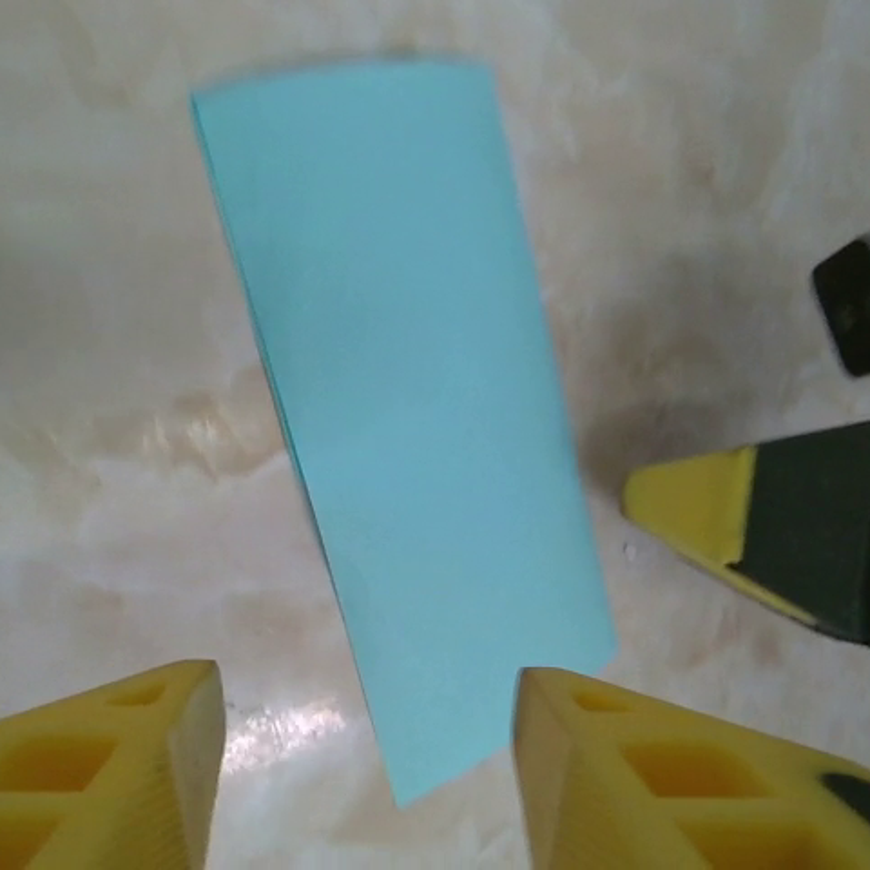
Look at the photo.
How long does the paper measure from end to end? I'd say 20.3 centimetres.
